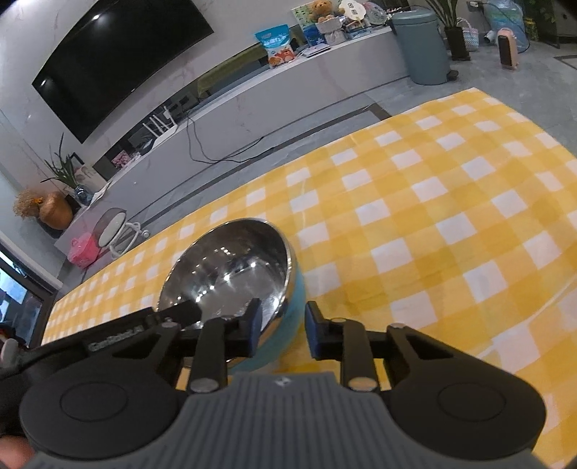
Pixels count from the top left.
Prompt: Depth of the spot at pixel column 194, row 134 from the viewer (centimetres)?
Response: Roughly 133.6 cm

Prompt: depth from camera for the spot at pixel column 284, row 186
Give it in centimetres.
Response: Roughly 33.0 cm

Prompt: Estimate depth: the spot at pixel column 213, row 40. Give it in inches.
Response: Roughly 45.3 in

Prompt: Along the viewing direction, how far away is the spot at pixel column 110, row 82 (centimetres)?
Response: Roughly 112.0 cm

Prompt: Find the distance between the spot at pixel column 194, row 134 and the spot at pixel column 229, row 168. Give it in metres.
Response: Roughly 0.288 m

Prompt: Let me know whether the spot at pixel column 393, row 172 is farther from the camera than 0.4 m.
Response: No

